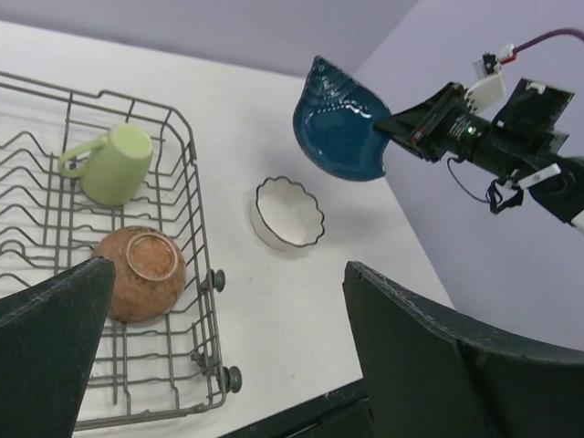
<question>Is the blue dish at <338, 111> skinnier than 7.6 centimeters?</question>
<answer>No.</answer>
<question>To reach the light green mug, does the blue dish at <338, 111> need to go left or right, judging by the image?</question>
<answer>Left.</answer>
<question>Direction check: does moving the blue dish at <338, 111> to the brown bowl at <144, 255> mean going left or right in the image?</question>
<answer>Left.</answer>
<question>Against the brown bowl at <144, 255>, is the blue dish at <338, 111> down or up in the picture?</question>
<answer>Up.</answer>
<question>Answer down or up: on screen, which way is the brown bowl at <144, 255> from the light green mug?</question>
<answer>Down.</answer>
